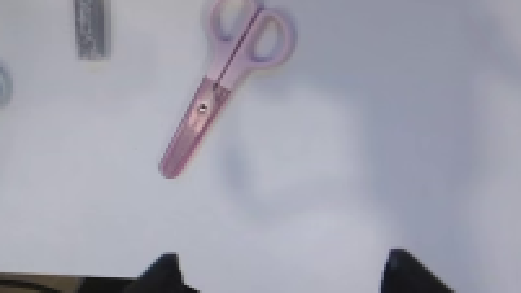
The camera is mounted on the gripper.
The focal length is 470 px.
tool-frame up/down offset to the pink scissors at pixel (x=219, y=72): 6mm up
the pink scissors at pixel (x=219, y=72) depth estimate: 285mm
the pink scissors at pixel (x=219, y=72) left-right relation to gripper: left
